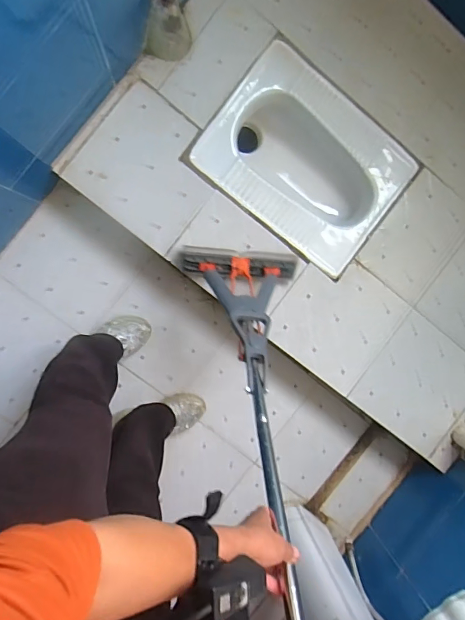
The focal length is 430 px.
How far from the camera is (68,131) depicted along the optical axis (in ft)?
3.338

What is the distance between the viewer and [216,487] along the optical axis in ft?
4.163

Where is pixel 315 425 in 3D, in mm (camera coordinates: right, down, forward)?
(250, 349, 1312)

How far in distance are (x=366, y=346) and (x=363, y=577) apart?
2.239ft

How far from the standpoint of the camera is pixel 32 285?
1169 millimetres

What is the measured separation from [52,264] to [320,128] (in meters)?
0.812

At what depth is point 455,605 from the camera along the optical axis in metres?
0.636

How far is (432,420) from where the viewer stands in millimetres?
1221

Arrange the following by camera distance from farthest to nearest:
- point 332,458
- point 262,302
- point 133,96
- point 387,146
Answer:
1. point 332,458
2. point 387,146
3. point 133,96
4. point 262,302

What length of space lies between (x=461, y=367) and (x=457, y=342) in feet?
0.231

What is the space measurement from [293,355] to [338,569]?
552 mm

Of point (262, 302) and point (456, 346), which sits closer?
point (262, 302)

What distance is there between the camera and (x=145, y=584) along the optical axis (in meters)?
0.334

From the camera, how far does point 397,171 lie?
1.177m

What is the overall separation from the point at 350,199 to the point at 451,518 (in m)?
0.918

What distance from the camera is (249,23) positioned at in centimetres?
109.9

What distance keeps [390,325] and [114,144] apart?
2.790ft

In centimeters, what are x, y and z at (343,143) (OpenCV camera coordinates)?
(29.8, -45.0, 117.2)

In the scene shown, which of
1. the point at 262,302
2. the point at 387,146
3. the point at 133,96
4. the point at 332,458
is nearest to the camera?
the point at 262,302

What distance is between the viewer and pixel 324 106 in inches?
45.47

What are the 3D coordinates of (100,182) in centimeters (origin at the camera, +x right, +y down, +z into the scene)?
(-32.2, -31.1, 106.0)

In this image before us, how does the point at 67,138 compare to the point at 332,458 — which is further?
the point at 332,458

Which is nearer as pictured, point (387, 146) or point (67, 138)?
point (67, 138)
